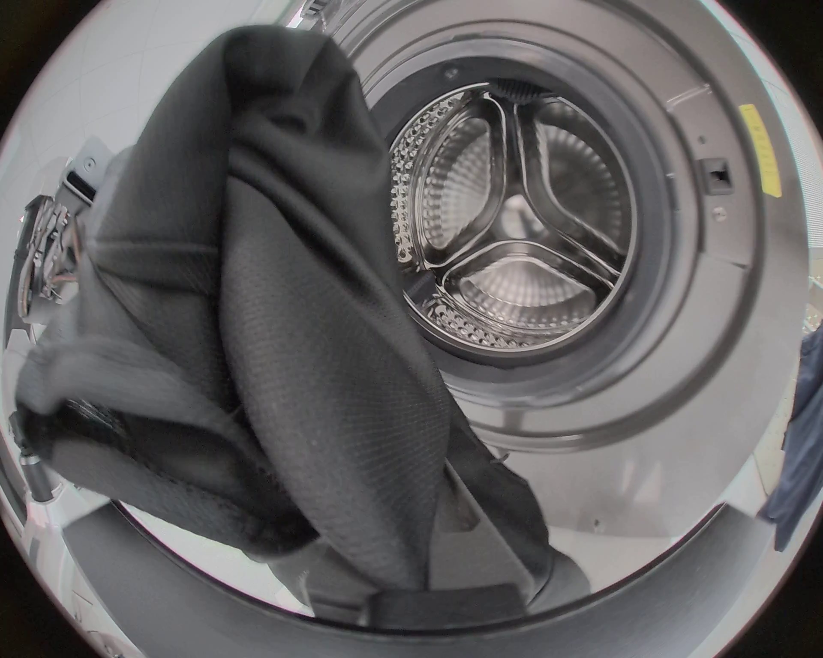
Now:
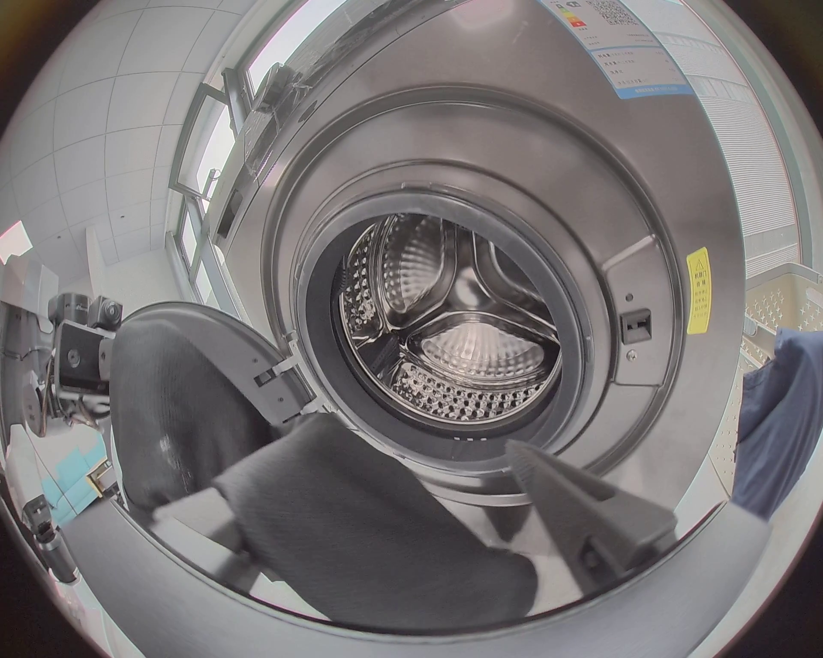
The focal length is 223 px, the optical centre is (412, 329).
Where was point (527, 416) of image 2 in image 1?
[587, 334]
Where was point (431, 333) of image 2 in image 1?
[471, 270]
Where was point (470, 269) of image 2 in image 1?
[517, 196]
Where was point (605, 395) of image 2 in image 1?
[694, 273]
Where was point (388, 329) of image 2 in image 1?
[424, 266]
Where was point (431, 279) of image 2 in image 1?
[474, 209]
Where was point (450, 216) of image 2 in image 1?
[504, 55]
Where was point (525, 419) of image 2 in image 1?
[584, 338]
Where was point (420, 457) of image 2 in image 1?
[454, 382]
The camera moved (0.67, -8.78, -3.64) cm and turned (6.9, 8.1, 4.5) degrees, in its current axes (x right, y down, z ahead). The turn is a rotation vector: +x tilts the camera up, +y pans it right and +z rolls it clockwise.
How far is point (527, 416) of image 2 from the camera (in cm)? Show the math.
Match in image 1: (587, 334)
Lens distortion: too large to triangulate
Depth ~ 23.4 cm
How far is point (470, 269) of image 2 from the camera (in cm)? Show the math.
Match in image 1: (517, 196)
Lens distortion: too large to triangulate
Depth ~ 41.6 cm
